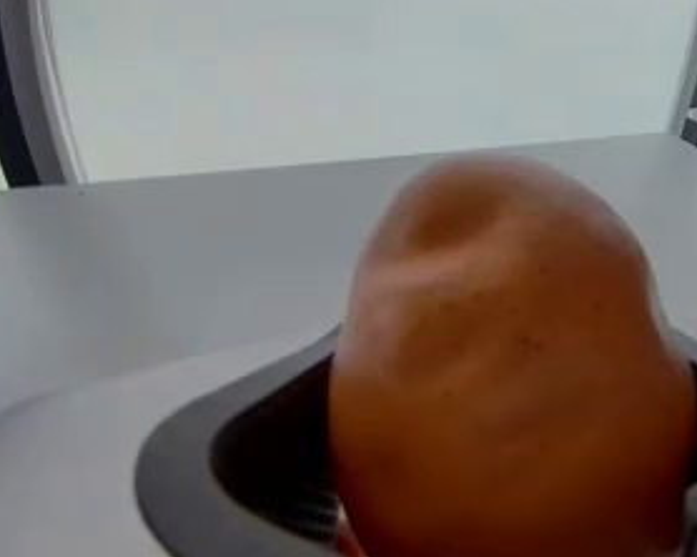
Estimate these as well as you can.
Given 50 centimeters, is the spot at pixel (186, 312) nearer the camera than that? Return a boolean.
true

